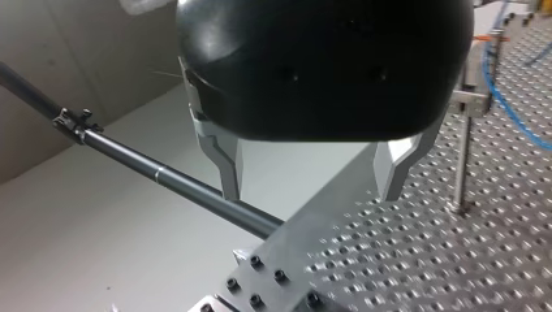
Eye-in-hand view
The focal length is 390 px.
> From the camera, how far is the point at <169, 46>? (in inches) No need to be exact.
102 in
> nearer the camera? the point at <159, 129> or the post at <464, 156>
the post at <464, 156>
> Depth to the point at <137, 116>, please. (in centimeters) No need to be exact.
246 cm
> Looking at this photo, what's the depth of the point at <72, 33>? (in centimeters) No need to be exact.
214 cm
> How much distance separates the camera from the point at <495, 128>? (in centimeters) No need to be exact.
46 cm
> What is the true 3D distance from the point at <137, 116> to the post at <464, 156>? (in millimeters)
2388 mm
